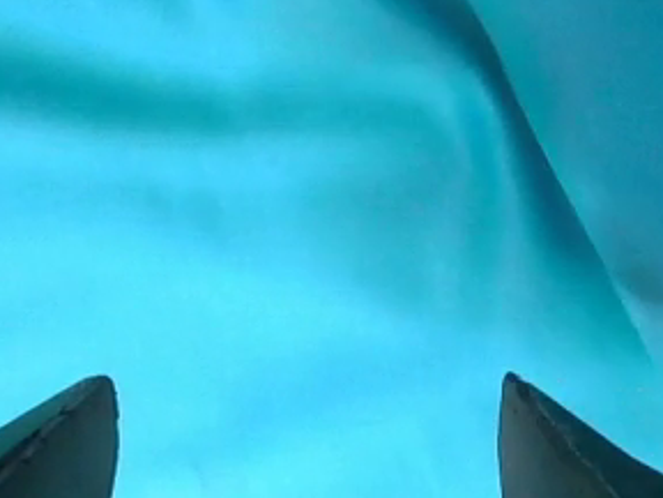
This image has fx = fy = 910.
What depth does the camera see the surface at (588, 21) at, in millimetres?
168 millimetres.
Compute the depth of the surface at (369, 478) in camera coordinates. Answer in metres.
0.243 metres.
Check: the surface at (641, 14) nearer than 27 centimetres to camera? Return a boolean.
True
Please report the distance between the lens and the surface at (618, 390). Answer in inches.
8.4 inches.
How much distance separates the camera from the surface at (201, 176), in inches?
7.9 inches.
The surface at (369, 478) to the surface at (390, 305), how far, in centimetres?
5.9 centimetres.
